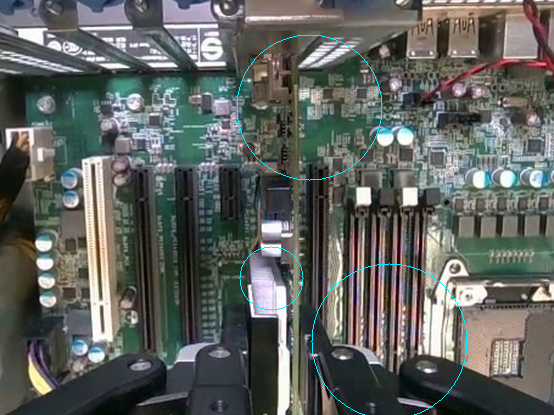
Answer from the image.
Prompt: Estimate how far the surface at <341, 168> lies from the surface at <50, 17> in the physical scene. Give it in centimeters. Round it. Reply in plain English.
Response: 15 cm

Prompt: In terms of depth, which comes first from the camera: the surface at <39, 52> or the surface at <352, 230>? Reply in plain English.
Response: The surface at <39, 52> is closer.

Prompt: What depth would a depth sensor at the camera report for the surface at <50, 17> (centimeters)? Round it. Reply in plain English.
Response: 11 cm from the camera.

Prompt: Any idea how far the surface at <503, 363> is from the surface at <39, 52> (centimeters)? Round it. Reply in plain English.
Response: approx 25 cm

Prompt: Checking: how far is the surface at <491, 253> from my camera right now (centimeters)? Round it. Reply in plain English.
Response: It's 24 cm away.

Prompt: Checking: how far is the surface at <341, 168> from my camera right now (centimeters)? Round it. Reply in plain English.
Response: Close to 23 cm.

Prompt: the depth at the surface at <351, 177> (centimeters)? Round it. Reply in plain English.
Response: 23 cm, roughly.

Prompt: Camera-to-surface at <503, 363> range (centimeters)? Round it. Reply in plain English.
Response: It's 25 cm away.

